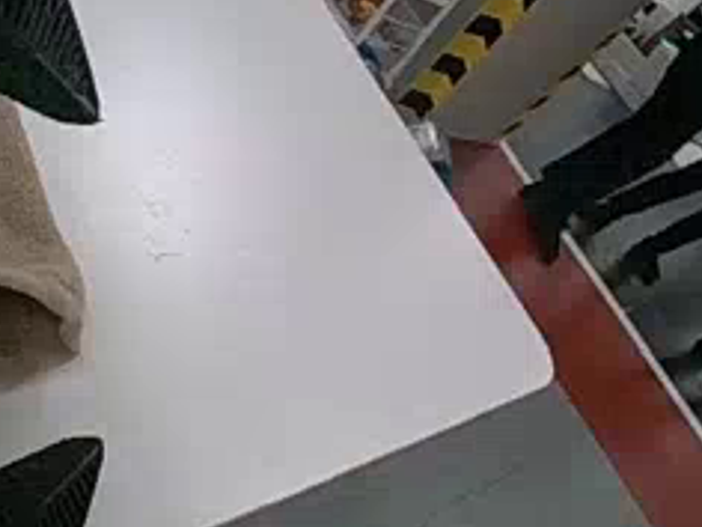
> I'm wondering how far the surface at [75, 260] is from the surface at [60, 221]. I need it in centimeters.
Around 2.3 cm.
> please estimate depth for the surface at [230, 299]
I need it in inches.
Around 13.6 in.
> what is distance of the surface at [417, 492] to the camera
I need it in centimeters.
Around 150.5 cm.
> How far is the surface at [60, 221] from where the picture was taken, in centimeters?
Around 30.8 cm.
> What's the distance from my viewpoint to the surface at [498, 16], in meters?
Around 2.320 m.
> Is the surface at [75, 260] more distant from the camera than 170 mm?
Yes.
